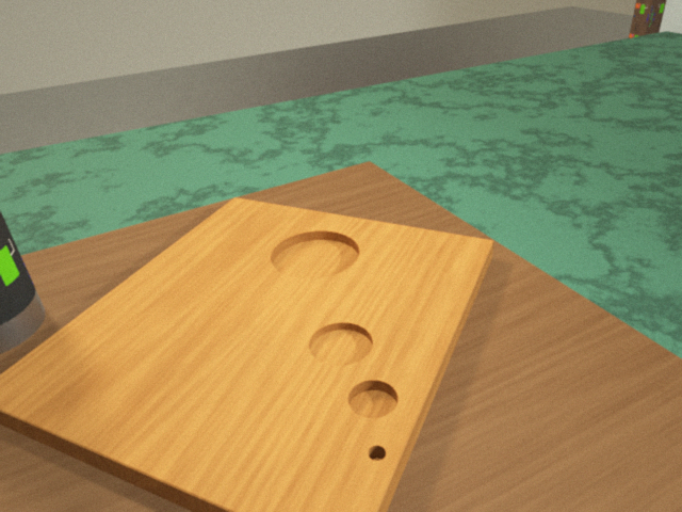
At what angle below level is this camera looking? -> 32°
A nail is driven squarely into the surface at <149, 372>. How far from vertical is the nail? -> 0°
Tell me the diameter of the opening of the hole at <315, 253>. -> 2.0 in
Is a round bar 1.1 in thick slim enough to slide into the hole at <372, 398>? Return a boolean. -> false
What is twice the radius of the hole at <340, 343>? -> 1.1 in
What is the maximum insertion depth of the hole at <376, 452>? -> 0.3 in
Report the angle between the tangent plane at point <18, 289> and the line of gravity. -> 0°
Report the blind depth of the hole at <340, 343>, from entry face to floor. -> 0.2 in
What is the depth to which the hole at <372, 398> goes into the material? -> 0.2 in
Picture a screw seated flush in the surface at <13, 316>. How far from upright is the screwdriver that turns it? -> 89°
